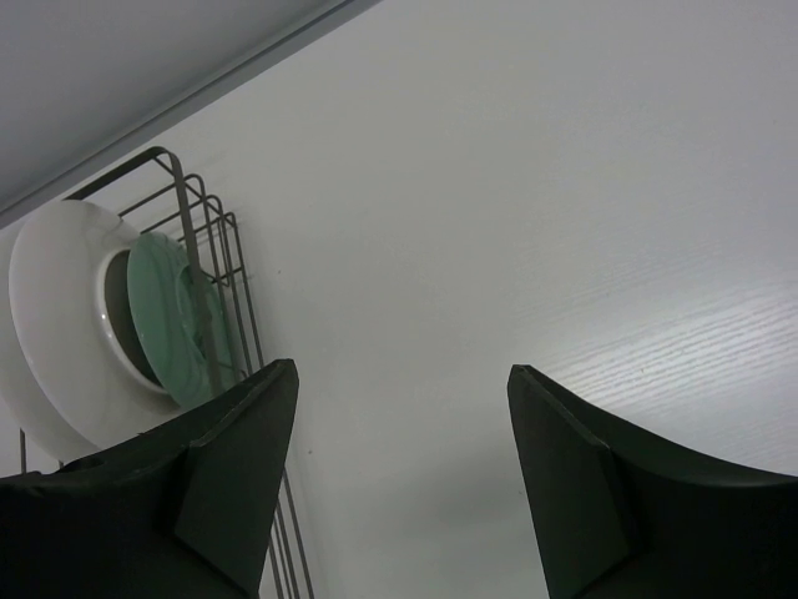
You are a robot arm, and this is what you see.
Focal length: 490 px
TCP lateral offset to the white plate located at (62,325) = Left 8.1 inches.
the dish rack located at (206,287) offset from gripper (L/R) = Left 6.5 inches.
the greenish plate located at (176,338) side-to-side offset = Left 6.3 inches.
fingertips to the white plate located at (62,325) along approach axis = 4.2 inches.
